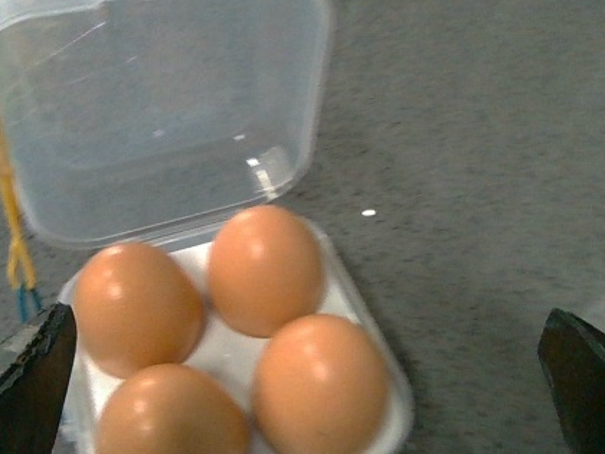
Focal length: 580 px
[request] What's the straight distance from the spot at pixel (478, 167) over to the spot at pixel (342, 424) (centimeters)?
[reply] 19.6
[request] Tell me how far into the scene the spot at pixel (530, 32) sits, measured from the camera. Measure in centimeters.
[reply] 41.8
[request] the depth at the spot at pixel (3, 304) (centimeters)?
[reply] 23.5
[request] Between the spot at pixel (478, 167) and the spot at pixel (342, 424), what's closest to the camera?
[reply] spot at pixel (342, 424)
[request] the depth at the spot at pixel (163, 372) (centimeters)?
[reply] 16.2
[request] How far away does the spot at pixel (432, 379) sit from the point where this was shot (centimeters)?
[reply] 23.2
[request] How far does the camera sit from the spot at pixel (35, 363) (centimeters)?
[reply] 8.1
